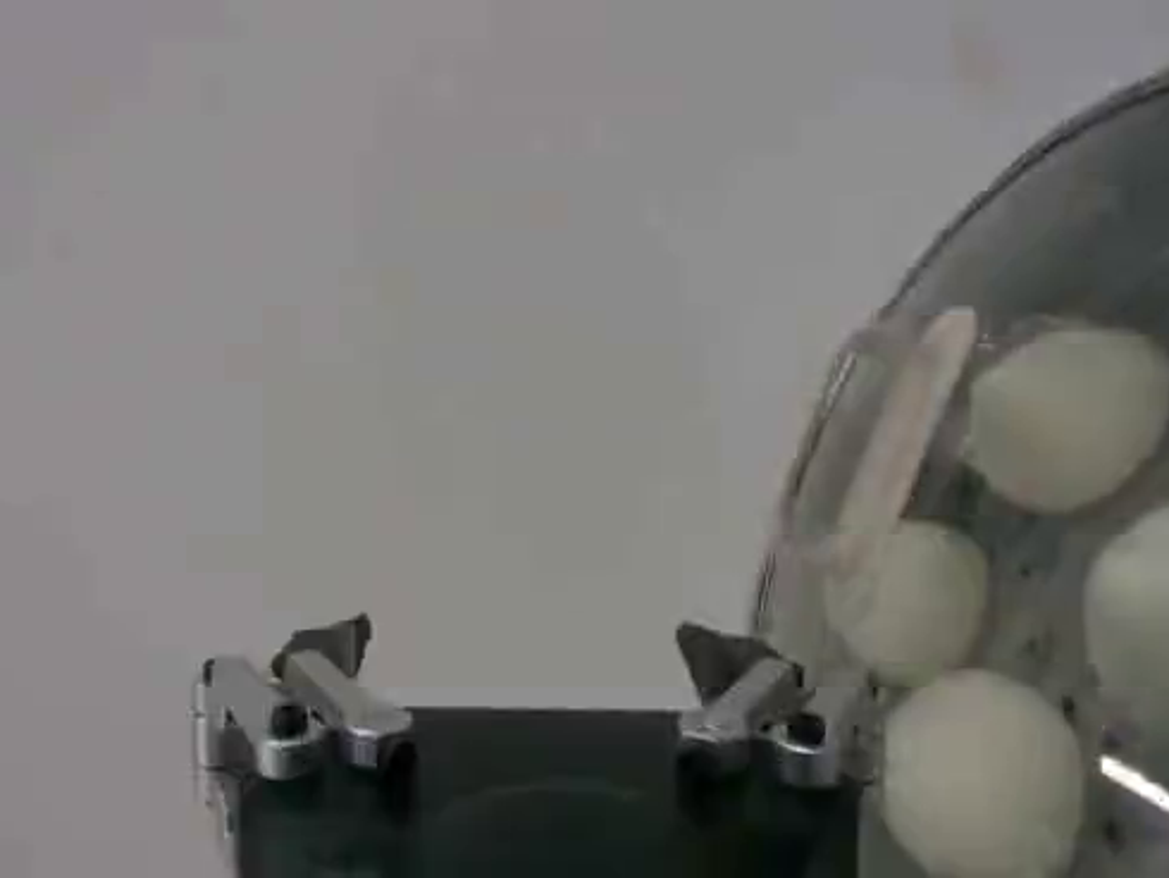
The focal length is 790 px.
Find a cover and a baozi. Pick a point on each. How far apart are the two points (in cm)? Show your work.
Cover: at (1158, 165), depth ≈ 28.1 cm
Baozi: at (1069, 413), depth ≈ 29.9 cm
Gap in the image plane ≈ 9.0 cm
Depth gap = 29.9 − 28.1 = 1.8 cm
Straight-line distance = √(gap in the image plane² + depth gap²) = √(9.0² + 1.8²) = 9.2 cm
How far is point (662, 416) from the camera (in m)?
0.624
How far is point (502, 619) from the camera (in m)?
0.645
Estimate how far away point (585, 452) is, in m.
0.630
